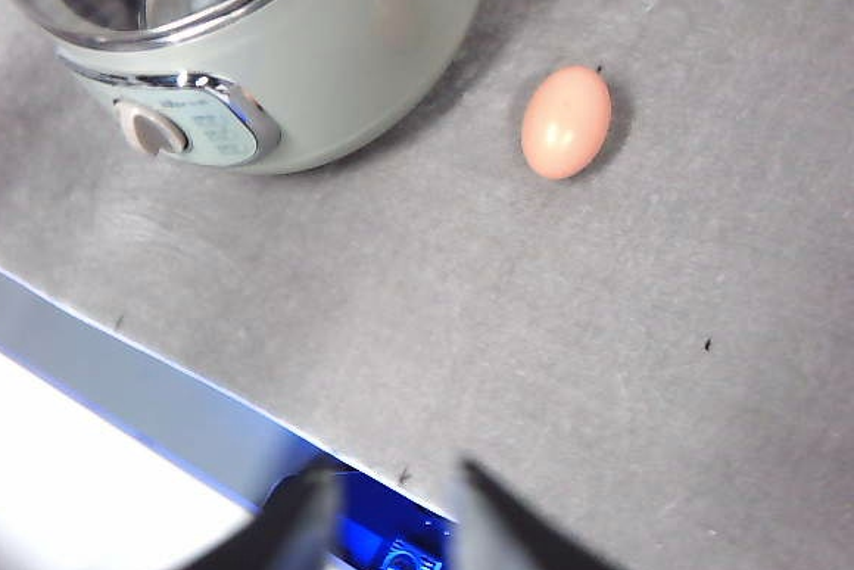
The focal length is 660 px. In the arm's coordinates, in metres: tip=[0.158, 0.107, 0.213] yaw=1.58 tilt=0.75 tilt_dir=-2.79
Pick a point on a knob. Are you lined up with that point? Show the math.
Knob: at (149, 131)
Where the gripper would land if lowered straight down: (514, 525)
Offset right in the image ≈ -0.167 m
Offset up in the image ≈ 0.191 m
Image right, in the arm's axes = (cos(yaw), sin(yaw)) = (cos(1.58), sin(1.58)) = (-0.009, 1.000)
Image up, in the arm's axes = (-sin(yaw), cos(yaw)) = (-1.000, -0.009)
Move = offset right · image right + offset up · image up = -0.167 · (-0.009, 1.000) + 0.191 · (-1.000, -0.009) = (-0.189, -0.169) m
Goal = tip + move = (0.158, 0.107) + (-0.189, -0.169) = (-0.031, -0.062) m
Length of the move = √((-0.189)² + (-0.169)²) = 0.254 m
Lined up (within 0.02 m)? 0.254 ≥ 0.02, so no
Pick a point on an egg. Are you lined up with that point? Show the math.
Egg: at (567, 114)
Where the gripper would land if lowered straight down: (514, 525)
Offset right in the image ≈ 0.039 m
Offset up in the image ≈ 0.196 m
Image right, in the arm's axes = (cos(yaw), sin(yaw)) = (cos(1.58), sin(1.58)) = (-0.009, 1.000)
Image up, in the arm's axes = (-sin(yaw), cos(yaw)) = (-1.000, -0.009)
Move = offset right · image right + offset up · image up = 0.039 · (-0.009, 1.000) + 0.196 · (-1.000, -0.009) = (-0.196, 0.037) m
Goal = tip + move = (0.158, 0.107) + (-0.196, 0.037) = (-0.038, 0.144) m
Length of the move = √((-0.196)² + 0.037²) = 0.199 m
Lined up (within 0.02 m)? 0.199 ≥ 0.02, so no
